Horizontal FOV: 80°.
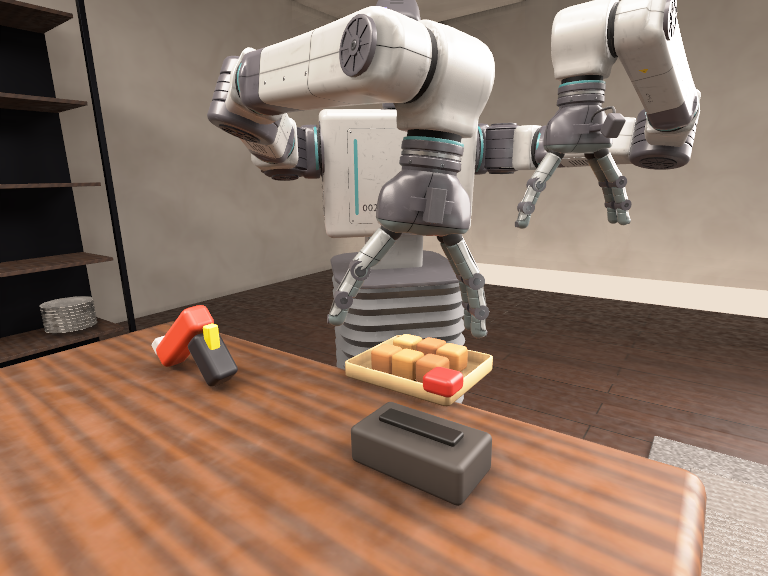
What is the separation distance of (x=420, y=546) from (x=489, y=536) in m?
0.072

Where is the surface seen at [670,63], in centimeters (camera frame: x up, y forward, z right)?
(28.6, 58.5, 36.5)

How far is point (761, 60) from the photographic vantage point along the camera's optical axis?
13.211 feet

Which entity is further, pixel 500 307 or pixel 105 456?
pixel 500 307

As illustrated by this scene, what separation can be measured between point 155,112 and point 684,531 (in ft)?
14.526

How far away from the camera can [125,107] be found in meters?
3.680

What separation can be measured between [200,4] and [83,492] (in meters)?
4.658

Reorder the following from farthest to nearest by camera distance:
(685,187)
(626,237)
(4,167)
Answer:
1. (626,237)
2. (685,187)
3. (4,167)

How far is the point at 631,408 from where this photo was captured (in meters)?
2.243

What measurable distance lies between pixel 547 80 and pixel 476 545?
5.556m

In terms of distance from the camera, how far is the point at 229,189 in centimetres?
454.0

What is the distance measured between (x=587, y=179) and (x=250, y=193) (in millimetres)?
3642

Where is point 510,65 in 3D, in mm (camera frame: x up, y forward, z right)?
(2563, 5280, 1457)

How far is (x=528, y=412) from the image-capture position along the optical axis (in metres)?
2.230

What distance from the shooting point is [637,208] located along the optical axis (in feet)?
15.815

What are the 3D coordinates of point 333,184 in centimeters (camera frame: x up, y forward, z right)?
(22.7, 100.7, -11.1)

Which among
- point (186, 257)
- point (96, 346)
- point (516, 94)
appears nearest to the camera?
point (96, 346)

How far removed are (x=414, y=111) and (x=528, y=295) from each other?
13.733 ft

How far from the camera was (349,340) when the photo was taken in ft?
3.475

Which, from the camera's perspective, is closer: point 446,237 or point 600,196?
point 446,237

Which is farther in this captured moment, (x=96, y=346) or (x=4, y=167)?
(x=4, y=167)

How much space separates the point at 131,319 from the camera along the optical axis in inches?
107.14

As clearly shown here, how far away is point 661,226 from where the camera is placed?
4.726 metres
